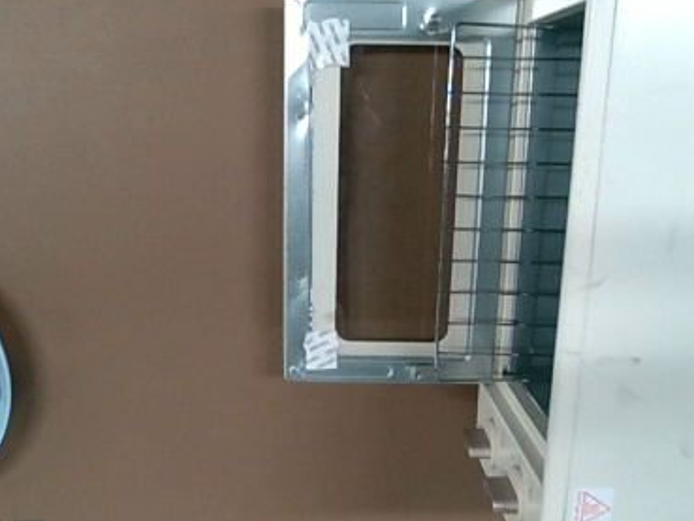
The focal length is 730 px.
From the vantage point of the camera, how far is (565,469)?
1.341 ft

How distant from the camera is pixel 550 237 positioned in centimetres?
55.1

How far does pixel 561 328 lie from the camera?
0.393 metres

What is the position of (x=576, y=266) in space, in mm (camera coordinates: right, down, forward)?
(120, 3, 384)

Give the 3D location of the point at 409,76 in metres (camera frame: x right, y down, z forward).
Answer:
(0.047, -0.142, 0.565)

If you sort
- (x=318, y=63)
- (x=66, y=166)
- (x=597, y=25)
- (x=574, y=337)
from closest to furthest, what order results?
(x=597, y=25), (x=574, y=337), (x=318, y=63), (x=66, y=166)

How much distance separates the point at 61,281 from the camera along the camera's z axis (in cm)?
57.7

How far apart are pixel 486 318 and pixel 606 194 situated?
21.3 cm

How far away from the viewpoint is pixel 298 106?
0.532 metres

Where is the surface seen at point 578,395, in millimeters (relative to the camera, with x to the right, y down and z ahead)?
(127, 75, 400)

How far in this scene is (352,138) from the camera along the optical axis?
1.875 ft

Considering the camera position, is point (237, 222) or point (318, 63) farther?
point (237, 222)

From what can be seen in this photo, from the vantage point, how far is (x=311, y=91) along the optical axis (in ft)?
1.733

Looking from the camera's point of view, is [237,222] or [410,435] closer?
[237,222]

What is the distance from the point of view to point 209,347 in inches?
23.53

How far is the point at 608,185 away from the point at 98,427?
0.452m

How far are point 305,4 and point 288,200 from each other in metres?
0.140

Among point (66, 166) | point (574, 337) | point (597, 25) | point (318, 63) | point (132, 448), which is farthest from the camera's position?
point (132, 448)

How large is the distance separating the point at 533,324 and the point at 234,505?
0.986 feet

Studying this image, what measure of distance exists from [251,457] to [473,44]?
1.250 feet

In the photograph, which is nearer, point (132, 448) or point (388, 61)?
point (388, 61)

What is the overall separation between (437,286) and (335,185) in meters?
0.126

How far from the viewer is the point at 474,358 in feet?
1.894
